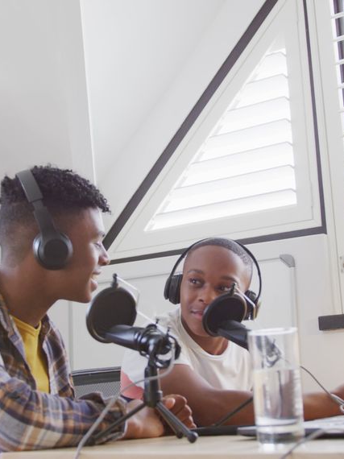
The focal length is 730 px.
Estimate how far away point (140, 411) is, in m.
0.979
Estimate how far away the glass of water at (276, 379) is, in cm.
80.3
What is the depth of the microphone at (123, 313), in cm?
107.2
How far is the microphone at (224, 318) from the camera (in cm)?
114.2
